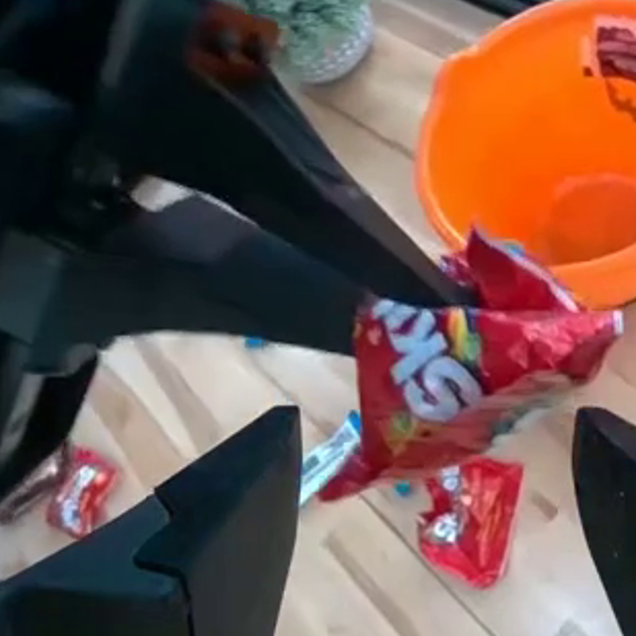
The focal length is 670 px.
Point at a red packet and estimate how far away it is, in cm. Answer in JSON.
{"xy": [468, 519], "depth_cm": 42.3}
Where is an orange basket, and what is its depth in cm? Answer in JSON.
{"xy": [587, 126], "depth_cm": 43.4}
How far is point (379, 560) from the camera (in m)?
0.457
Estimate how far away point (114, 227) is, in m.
0.129
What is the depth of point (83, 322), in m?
0.125
